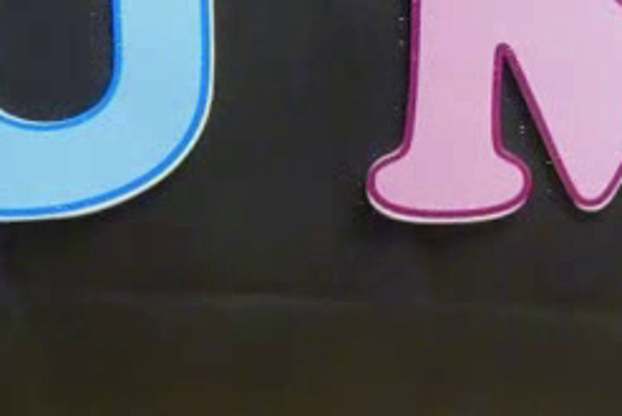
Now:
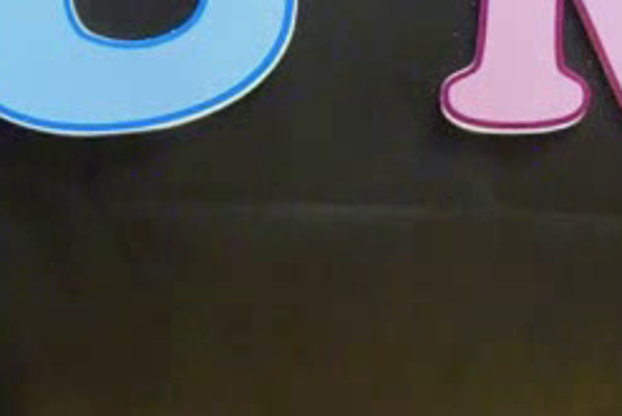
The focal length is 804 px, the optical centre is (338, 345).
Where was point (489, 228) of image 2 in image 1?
[424, 317]
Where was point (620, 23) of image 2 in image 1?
[566, 98]
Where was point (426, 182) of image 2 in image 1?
[356, 272]
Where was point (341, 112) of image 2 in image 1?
[264, 197]
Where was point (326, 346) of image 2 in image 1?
out of view
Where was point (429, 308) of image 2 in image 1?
[361, 400]
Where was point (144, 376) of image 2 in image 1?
out of view
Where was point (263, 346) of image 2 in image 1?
out of view
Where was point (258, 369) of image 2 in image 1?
out of view
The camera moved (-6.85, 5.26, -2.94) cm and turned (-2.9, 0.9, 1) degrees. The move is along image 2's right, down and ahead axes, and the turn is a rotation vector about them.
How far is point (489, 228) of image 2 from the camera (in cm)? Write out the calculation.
Match in image 1: (424, 317)
Lens distortion: too large to triangulate
Depth: about 65.2 cm
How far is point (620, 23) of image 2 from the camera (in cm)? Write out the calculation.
Match in image 1: (566, 98)
Lens distortion: too large to triangulate
Depth: about 55.8 cm
